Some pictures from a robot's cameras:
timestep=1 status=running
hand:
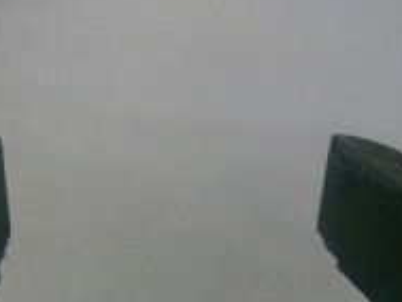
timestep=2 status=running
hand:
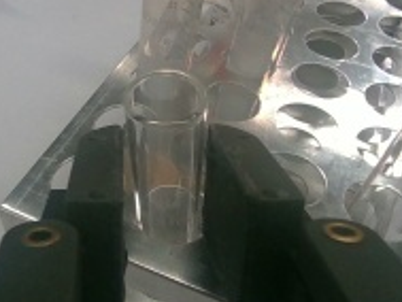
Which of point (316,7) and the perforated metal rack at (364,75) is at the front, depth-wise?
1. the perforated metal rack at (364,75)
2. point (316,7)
1
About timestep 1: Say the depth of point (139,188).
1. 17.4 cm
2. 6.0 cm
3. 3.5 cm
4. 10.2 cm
1
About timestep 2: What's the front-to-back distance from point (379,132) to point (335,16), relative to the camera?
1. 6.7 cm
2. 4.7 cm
2
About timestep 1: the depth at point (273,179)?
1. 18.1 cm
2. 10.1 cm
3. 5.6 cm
1
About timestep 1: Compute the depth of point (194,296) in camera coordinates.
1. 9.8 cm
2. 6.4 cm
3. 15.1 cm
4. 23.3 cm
3
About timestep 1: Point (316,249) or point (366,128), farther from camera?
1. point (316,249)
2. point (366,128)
2
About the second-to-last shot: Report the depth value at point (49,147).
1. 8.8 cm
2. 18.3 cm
2
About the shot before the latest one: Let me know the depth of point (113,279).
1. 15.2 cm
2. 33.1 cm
1
